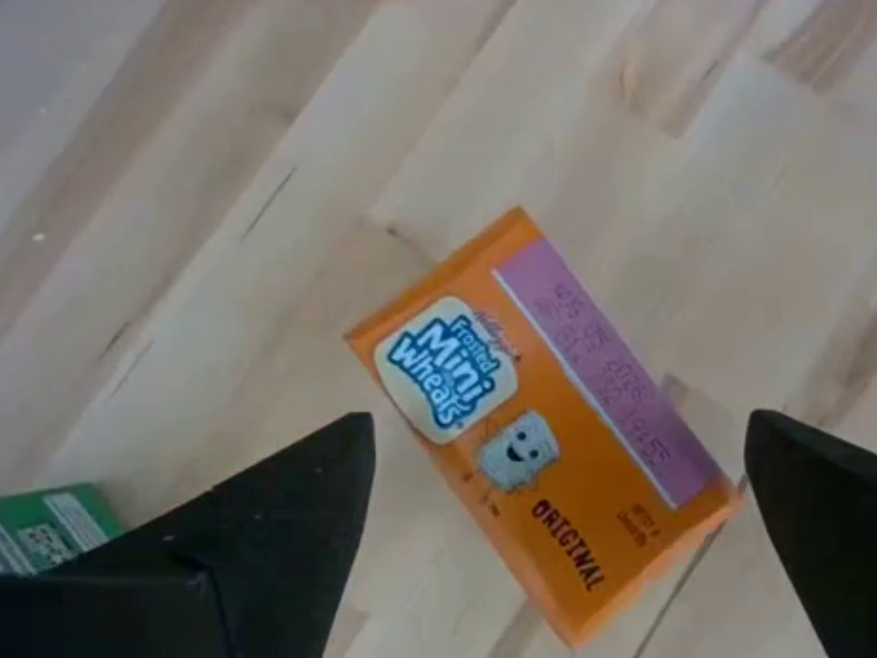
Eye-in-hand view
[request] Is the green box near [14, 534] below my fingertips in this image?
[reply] yes
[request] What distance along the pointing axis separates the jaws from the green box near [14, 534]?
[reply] 5.5 centimeters
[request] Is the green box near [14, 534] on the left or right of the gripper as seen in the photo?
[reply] left
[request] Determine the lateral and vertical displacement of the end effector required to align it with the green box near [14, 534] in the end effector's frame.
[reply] 15.8 centimeters to the left, 6.2 centimeters down
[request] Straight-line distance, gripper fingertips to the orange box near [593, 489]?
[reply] 0.9 centimeters
